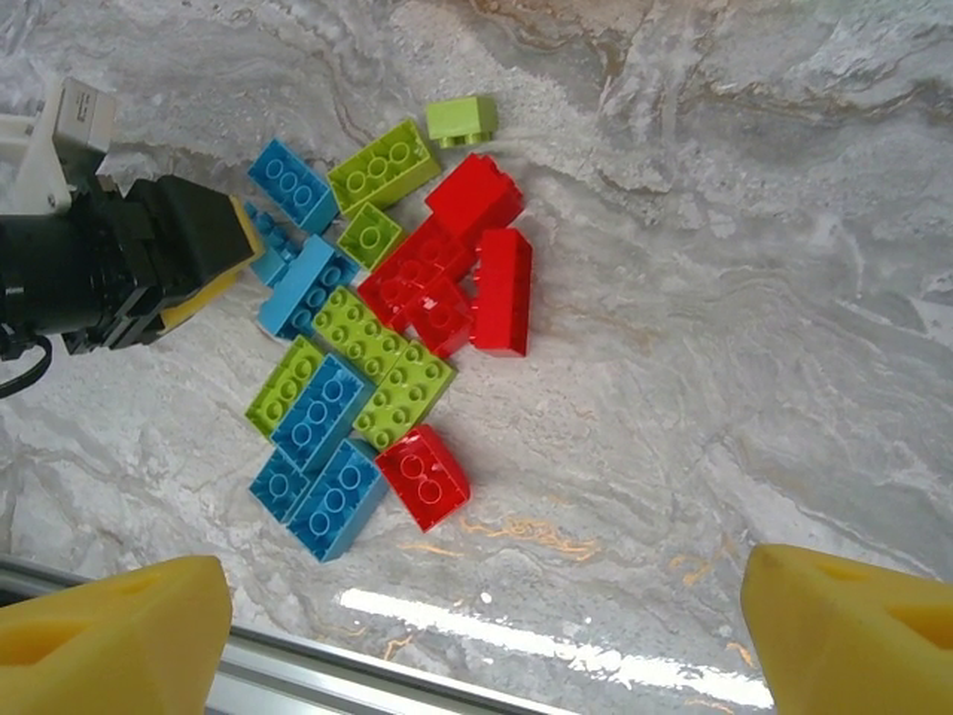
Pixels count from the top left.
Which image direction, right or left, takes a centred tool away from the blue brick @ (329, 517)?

Right

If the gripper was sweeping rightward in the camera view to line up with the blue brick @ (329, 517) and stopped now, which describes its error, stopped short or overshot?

Overshot

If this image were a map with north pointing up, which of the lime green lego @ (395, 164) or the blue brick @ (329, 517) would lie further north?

The lime green lego

